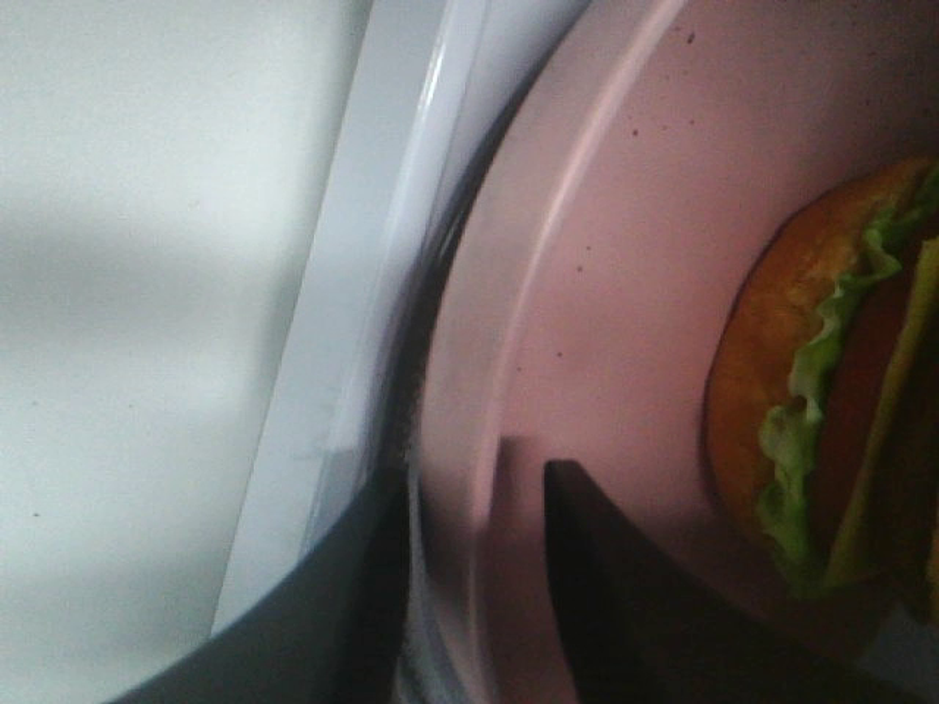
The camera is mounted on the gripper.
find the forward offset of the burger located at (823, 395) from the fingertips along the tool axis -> Roughly 5 cm.
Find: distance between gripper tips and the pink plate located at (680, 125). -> Around 9 cm, I'd say.
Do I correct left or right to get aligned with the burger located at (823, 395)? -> Right for the burger located at (823, 395).
